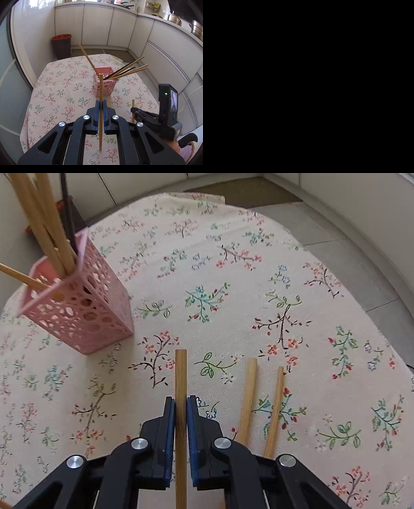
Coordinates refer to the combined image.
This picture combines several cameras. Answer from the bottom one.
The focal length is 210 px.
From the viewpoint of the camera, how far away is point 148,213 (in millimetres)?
325

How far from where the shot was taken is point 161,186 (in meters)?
0.847

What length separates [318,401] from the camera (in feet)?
0.482

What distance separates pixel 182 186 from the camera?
2.911ft

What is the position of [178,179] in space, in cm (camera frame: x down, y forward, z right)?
(-85.4, 84.0, -11.8)

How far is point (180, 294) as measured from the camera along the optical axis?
22.0cm

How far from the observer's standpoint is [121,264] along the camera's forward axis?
0.270m

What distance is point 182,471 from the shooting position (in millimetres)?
112

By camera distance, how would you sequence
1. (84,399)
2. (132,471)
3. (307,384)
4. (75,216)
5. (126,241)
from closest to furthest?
1. (132,471)
2. (307,384)
3. (84,399)
4. (126,241)
5. (75,216)

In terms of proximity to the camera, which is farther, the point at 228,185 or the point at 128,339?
the point at 228,185

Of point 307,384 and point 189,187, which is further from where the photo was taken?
point 189,187

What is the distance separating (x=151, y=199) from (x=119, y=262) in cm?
18.3

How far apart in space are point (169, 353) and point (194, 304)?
0.058 m

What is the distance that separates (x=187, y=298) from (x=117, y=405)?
12.9 cm

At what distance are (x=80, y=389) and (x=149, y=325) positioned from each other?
0.336ft

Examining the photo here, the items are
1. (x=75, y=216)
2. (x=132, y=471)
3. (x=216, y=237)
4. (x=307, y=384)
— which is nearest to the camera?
(x=132, y=471)

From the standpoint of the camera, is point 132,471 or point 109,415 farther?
point 109,415

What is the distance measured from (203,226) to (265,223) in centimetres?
9.3

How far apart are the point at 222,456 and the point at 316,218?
0.939 meters

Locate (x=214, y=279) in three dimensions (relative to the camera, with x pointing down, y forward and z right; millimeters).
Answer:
(-67, 222, 9)

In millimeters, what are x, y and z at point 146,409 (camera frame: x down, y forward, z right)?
(59, 167, -51)

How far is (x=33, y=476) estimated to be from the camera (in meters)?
0.140

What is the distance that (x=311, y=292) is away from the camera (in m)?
0.194
